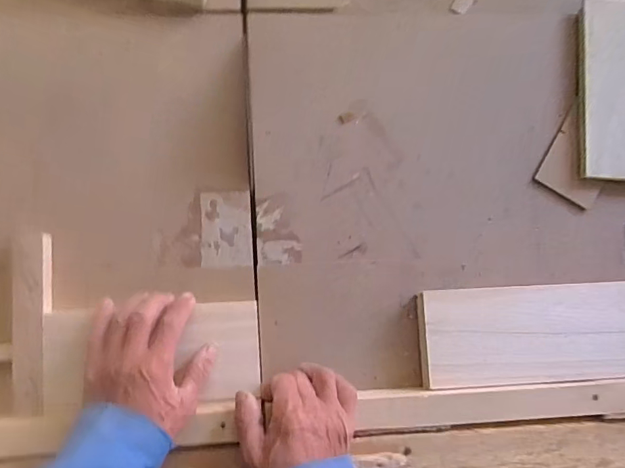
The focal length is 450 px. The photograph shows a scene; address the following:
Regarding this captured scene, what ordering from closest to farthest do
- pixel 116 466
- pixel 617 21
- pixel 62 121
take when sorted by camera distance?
pixel 116 466, pixel 62 121, pixel 617 21

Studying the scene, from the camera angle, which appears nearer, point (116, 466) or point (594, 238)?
point (116, 466)

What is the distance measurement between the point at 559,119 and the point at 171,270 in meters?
0.461

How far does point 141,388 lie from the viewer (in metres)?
0.379

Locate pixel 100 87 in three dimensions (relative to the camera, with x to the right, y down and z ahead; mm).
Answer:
(-234, -161, 486)

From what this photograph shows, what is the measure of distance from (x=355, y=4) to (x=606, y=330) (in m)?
0.441

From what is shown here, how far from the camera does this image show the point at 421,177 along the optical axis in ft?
1.708

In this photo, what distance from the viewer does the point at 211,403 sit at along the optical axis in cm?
42.9

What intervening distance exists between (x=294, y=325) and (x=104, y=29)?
38.6 cm

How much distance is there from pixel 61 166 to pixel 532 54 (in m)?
0.537

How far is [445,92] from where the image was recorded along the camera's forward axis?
20.71 inches

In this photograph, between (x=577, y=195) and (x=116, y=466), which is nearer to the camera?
(x=116, y=466)

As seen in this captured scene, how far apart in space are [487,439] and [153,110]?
0.488 metres

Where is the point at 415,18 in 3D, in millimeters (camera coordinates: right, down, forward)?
(115, -244, 537)

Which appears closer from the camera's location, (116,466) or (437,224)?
(116,466)

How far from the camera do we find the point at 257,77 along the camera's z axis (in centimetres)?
50.7

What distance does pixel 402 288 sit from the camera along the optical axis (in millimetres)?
506

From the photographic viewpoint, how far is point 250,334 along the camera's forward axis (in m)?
0.464

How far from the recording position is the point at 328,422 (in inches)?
15.99

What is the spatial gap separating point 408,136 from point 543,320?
9.71 inches

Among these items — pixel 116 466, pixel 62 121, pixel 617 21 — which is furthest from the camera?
pixel 617 21

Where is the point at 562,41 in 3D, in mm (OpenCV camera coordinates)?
(275, -213, 538)

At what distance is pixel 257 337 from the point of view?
47.1 cm
